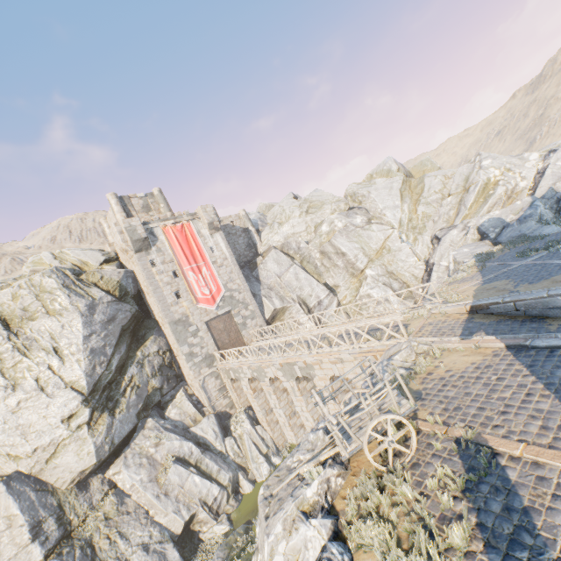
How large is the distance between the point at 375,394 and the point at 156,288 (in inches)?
832

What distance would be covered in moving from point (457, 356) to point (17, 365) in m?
25.0

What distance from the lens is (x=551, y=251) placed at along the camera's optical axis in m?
14.8

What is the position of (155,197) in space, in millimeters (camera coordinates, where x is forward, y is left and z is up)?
(31734, 14132, 9372)

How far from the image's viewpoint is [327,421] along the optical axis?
238 inches

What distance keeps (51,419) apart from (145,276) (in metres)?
11.3

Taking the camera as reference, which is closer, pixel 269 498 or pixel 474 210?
pixel 269 498

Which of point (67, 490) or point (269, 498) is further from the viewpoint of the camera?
point (67, 490)

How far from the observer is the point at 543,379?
6688mm

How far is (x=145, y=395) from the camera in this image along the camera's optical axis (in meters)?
21.7

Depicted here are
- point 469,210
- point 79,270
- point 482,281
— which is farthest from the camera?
point 469,210

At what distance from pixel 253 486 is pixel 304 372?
1060cm

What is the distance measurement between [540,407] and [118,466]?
2283cm

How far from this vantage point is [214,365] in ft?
82.5

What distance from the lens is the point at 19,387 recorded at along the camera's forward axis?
17891mm

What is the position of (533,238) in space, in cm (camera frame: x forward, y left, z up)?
(1794, -1617, 266)

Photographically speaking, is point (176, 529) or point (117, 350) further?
point (117, 350)

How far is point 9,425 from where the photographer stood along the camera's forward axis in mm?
17188

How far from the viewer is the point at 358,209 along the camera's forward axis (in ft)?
113

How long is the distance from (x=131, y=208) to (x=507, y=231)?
112 feet

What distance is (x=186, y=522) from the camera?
17.8 m

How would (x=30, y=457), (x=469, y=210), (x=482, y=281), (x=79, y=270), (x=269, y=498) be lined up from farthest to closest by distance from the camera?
(x=469, y=210) → (x=79, y=270) → (x=30, y=457) → (x=482, y=281) → (x=269, y=498)

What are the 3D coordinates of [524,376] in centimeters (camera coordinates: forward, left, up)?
(705, -614, -241)
